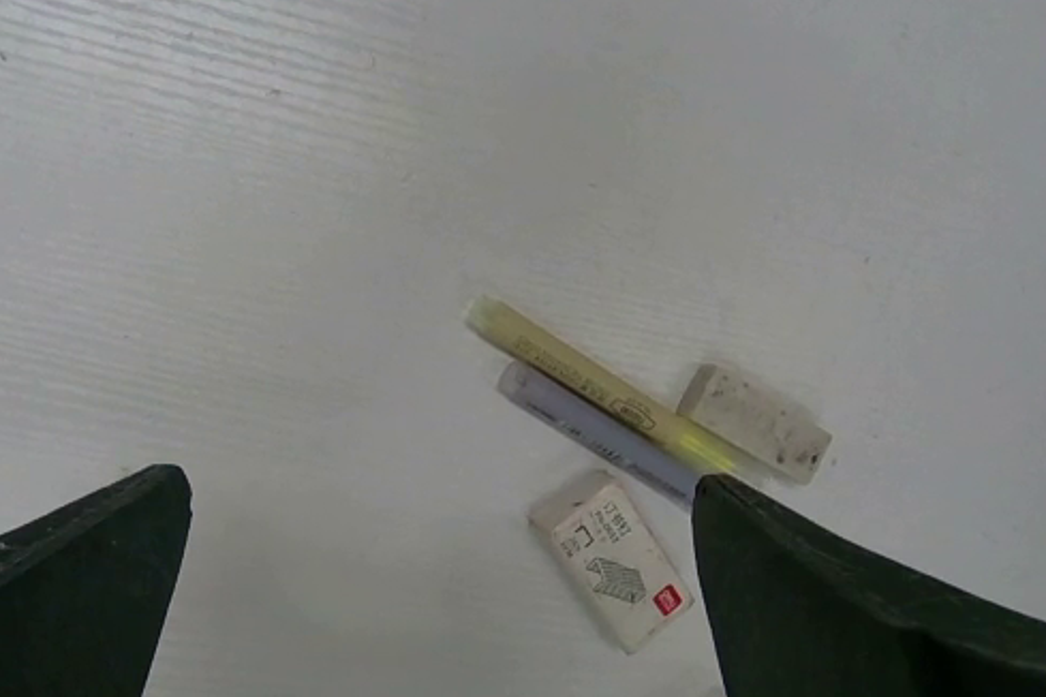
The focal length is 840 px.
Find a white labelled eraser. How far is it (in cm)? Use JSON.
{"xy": [591, 527], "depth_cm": 26.6}
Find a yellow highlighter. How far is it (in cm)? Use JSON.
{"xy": [510, 330], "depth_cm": 26.0}
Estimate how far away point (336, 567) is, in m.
0.262
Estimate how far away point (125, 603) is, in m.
0.125
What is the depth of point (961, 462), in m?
0.319
